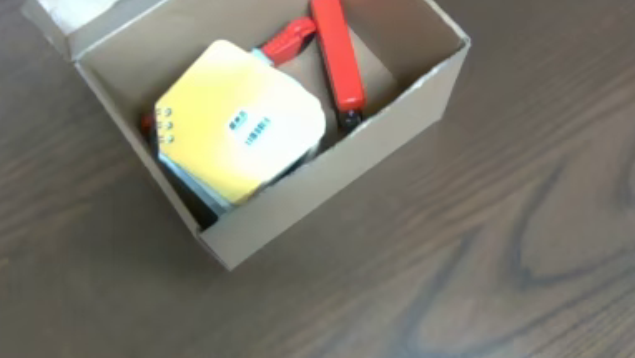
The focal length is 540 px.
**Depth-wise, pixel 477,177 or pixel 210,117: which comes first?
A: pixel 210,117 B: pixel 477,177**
A

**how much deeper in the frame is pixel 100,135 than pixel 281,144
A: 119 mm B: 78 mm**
A

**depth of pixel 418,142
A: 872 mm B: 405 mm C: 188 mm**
B

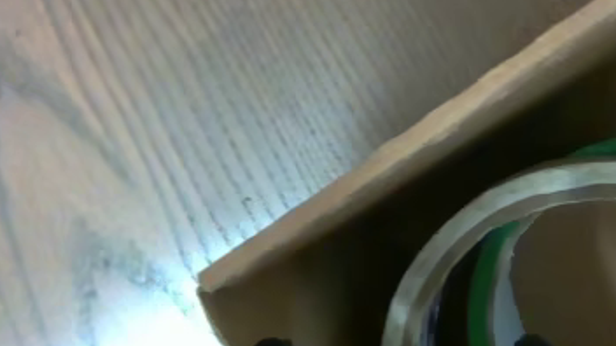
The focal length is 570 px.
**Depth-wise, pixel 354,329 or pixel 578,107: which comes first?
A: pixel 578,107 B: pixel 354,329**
B

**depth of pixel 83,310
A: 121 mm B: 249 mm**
B

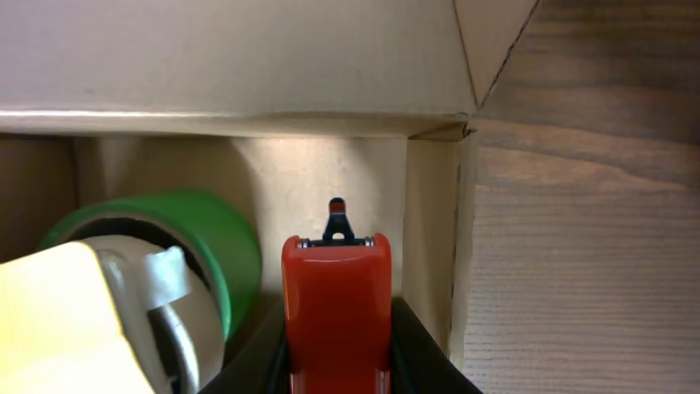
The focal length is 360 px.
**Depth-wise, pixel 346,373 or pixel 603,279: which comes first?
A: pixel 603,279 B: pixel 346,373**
B

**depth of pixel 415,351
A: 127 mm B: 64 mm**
B

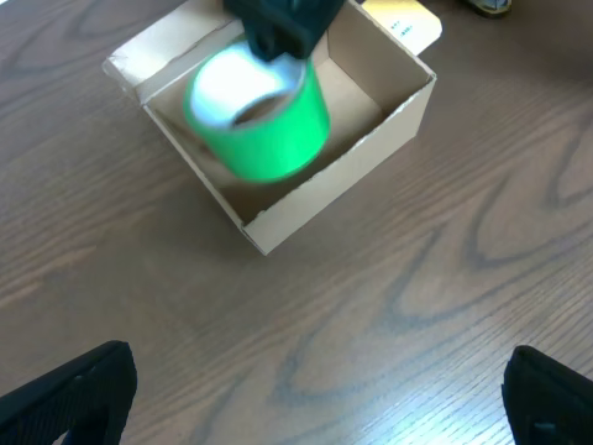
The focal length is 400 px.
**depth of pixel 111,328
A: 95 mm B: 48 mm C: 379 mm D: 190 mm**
C

